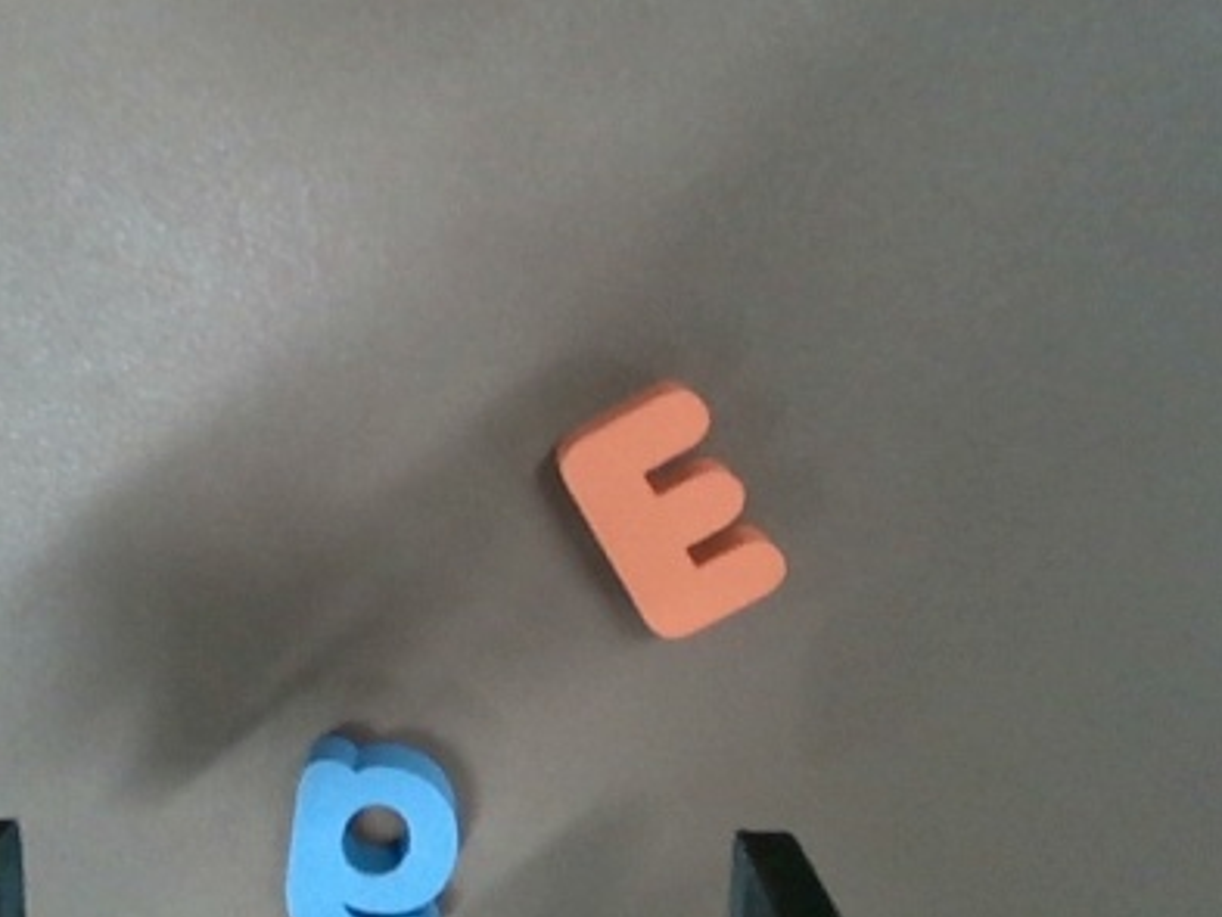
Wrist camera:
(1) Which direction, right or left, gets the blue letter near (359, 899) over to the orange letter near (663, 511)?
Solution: Right
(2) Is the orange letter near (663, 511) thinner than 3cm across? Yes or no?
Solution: Yes
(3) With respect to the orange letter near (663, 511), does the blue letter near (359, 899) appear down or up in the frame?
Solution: Down
